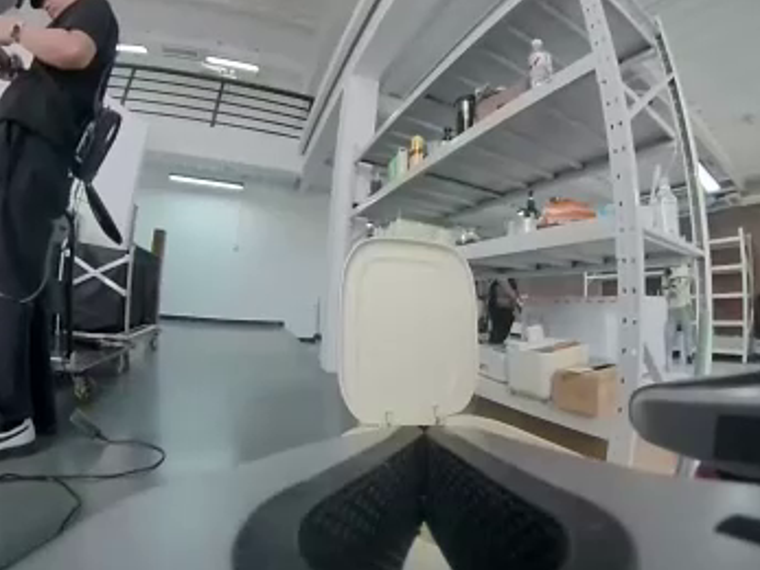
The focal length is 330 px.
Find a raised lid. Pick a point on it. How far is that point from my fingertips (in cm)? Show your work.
Where the fingertips would meet: pixel (440, 412), depth ≈ 11.0 cm
Raised lid: pixel (408, 332), depth ≈ 40.4 cm
Forward = object depth - fingertip depth = 40.4 - 11.0 = 29.4 cm
Right of the fingertips ≈ -1.9 cm
Down from the fingertips ≈ 3.6 cm
Straight-line distance = √(forward² + right² + down²) = √(29.4² + (-1.9)² + 3.6²) = 29.7 cm
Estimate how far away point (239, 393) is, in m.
1.628
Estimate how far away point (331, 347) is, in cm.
222.5
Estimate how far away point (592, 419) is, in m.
0.616
